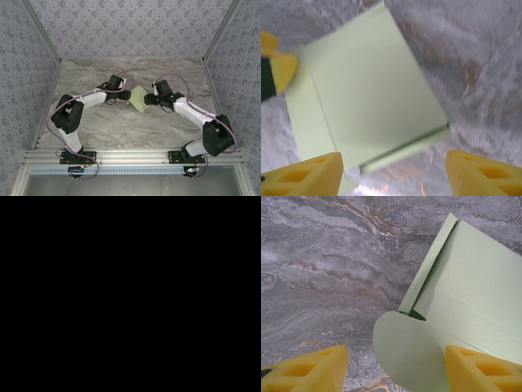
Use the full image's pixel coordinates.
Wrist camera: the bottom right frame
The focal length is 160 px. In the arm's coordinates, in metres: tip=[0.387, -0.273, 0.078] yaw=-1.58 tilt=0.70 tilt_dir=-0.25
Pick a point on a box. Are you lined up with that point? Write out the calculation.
Box: pixel (469, 294)
Going straight down, the gripper lands at: (395, 354)
Error right in the image ≈ 0.053 m
Error up in the image ≈ 0.038 m
Image right, in the arm's axes = (cos(yaw), sin(yaw)) = (cos(-1.58), sin(-1.58)) = (-0.009, -1.000)
Image up, in the arm's axes = (-sin(yaw), cos(yaw)) = (1.000, -0.009)
Move = error right × image right + error up × image up = 0.053 × (-0.009, -1.000) + 0.038 × (1.000, -0.009) = (0.038, -0.053) m
Target = tip + move = (0.387, -0.273) + (0.038, -0.053) = (0.425, -0.326) m
Distance to move = √(0.038² + (-0.053)²) = 0.065 m
Lined up (within 0.02 m)? 0.065 ≥ 0.02, so no
